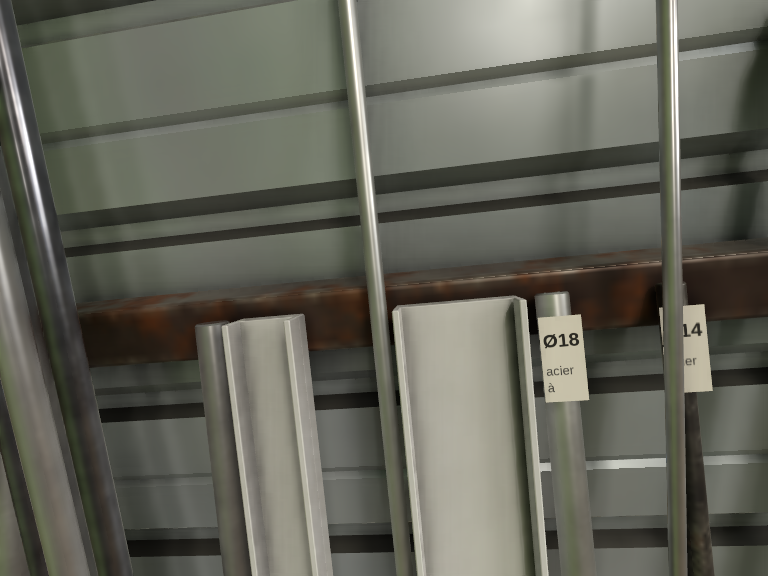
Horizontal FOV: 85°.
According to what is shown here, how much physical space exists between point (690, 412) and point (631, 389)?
0.07 meters

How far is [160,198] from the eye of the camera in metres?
0.28

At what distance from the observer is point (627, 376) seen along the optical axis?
0.972 feet

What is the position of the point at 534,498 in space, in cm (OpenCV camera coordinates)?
(8.0, 11.1, 22.0)

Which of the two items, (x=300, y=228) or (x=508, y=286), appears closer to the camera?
(x=508, y=286)

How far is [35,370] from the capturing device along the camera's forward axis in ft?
0.51

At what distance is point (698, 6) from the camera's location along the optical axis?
0.23 metres

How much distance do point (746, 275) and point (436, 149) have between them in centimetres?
18.6

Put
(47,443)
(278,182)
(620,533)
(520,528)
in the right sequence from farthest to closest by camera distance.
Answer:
(620,533) > (278,182) > (520,528) > (47,443)

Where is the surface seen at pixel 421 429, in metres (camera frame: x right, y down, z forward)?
(0.022, 0.081, 0.239)

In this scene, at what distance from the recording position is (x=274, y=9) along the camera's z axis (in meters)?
0.24

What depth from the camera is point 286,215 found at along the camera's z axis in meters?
0.29

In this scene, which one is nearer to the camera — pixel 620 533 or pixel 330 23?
pixel 330 23

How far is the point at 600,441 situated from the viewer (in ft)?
0.98

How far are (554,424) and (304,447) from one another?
0.451 ft

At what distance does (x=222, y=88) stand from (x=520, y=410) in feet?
0.86

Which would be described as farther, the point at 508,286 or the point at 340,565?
the point at 340,565

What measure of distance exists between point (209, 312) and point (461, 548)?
206 millimetres

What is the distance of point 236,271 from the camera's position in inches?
11.38

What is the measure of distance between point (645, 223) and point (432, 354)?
15.7 cm

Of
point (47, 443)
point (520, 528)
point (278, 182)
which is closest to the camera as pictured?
point (47, 443)

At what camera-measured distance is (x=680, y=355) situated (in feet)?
0.65

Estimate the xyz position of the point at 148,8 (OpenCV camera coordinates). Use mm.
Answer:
(-148, -176, 262)
